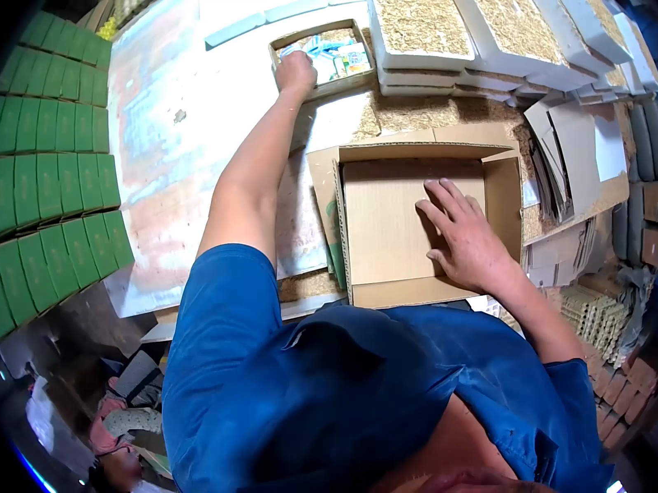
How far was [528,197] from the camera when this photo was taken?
582mm

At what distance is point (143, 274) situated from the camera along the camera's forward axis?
0.678 m

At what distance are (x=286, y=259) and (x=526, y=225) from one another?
29.39 inches

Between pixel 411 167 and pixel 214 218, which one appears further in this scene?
pixel 411 167

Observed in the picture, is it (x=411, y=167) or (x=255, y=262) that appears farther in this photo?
(x=411, y=167)

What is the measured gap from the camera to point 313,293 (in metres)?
0.788

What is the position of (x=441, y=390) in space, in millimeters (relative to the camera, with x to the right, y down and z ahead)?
(84, 111, 157)

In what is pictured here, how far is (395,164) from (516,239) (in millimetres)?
219

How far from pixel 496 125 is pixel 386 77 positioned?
25.7 centimetres

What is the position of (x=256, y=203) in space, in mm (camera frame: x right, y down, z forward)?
(-83, -49, 280)

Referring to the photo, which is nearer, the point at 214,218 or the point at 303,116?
the point at 214,218

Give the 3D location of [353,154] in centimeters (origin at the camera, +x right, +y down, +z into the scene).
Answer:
(3.5, -13.9, 36.1)

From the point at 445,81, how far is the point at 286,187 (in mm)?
458

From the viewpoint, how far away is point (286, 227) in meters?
0.633

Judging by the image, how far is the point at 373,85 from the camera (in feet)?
1.757

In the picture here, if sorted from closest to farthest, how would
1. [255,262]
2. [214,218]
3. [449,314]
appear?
1. [255,262]
2. [214,218]
3. [449,314]

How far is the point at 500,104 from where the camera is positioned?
48.9cm

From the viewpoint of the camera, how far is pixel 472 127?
404 millimetres

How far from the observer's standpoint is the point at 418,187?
14.59 inches

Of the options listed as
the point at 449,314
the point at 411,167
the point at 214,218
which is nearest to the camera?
the point at 214,218

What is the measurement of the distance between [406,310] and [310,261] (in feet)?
1.266

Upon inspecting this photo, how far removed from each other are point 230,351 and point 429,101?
2.175 ft

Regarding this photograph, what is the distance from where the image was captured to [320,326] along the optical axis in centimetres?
20.1
